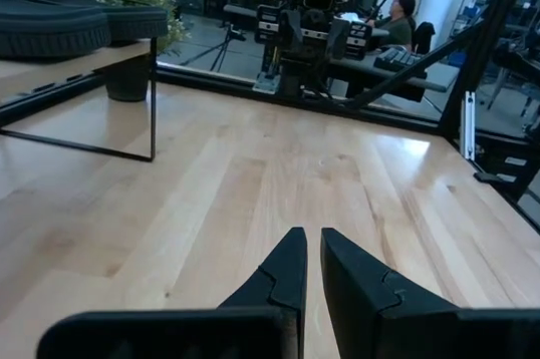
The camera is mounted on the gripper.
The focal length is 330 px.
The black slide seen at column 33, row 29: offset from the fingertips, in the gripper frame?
167 mm left, 77 mm up and 125 mm forward
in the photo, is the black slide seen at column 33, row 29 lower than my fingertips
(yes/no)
no
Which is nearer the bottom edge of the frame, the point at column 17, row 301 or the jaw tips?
the point at column 17, row 301
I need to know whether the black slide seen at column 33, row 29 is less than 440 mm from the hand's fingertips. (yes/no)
yes
